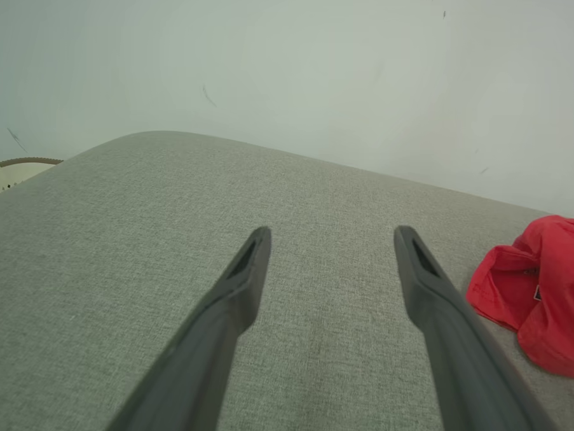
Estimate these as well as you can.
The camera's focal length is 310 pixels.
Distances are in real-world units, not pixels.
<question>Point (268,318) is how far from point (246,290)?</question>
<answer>My estimate is 0.126 m.</answer>
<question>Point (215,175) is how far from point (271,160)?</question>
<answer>My estimate is 0.088 m.</answer>
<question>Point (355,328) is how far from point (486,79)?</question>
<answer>My estimate is 0.521 m.</answer>
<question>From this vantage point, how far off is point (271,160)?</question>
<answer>0.409 m.</answer>
